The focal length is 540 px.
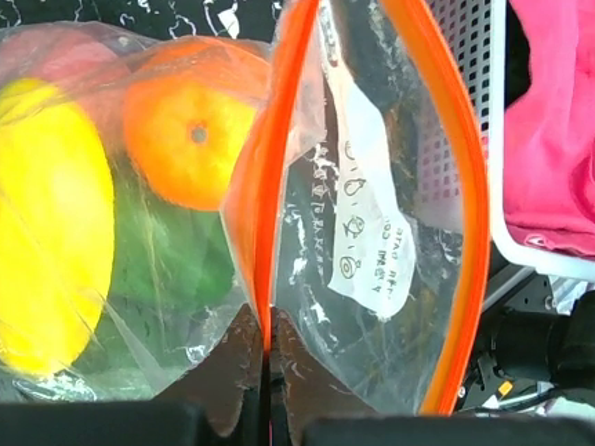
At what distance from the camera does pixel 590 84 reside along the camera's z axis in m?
0.51

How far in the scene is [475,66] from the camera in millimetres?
397

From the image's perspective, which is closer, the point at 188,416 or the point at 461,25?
the point at 188,416

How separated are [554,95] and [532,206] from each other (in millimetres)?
114

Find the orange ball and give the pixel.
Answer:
(195, 142)

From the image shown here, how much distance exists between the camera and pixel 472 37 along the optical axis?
407 millimetres

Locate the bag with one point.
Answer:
(372, 260)

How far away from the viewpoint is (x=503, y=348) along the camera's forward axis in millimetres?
490

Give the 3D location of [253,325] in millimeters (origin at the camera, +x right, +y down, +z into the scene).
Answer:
(-11, 25, 128)

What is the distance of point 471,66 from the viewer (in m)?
0.40

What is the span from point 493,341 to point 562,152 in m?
0.19

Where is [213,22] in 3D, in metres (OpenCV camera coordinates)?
(-0.057, -0.133, 0.364)

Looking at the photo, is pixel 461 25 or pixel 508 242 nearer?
pixel 508 242

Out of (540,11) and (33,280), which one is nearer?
(33,280)

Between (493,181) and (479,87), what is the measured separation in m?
0.07

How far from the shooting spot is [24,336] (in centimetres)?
21.0

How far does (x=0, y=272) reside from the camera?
0.673 ft

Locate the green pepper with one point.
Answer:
[171,253]

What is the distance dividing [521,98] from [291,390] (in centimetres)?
36.3

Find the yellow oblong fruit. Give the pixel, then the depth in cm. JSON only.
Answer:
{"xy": [37, 246], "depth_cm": 21.0}

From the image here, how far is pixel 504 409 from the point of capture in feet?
1.71
